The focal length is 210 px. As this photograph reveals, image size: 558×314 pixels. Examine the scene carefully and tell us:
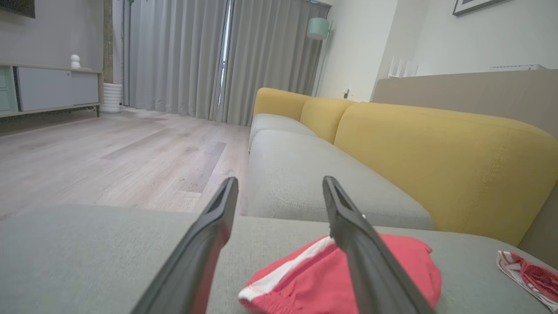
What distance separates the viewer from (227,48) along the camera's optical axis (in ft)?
10.424

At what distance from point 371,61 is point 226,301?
2115mm

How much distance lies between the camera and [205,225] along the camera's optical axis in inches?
2.94

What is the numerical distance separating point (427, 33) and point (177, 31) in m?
3.126

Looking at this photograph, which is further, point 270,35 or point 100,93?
point 270,35

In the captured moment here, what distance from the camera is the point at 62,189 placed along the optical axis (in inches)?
37.46

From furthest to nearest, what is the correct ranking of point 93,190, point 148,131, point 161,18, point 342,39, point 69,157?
point 161,18 > point 342,39 > point 148,131 > point 69,157 > point 93,190

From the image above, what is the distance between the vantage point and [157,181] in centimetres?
120.8

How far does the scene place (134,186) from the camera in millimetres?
1103

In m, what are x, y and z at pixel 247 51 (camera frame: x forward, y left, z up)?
(3.220, 0.464, 1.759)

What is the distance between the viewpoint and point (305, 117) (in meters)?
2.499

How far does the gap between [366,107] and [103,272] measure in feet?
4.735

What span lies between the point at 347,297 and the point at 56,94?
8.351 feet

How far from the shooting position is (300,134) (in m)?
1.509

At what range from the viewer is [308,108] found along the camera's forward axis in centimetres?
242.3

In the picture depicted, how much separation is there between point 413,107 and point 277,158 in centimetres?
70.7

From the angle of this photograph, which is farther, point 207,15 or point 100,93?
point 207,15

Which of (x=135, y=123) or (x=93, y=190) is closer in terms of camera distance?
(x=93, y=190)

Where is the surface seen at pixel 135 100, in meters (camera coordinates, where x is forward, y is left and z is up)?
(3.229, 2.201, 1.021)

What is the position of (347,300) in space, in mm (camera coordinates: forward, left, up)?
(211, -69, -134)

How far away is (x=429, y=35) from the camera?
1.570 m

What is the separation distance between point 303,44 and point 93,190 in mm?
3310

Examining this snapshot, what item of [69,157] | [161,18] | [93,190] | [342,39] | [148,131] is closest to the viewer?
[93,190]
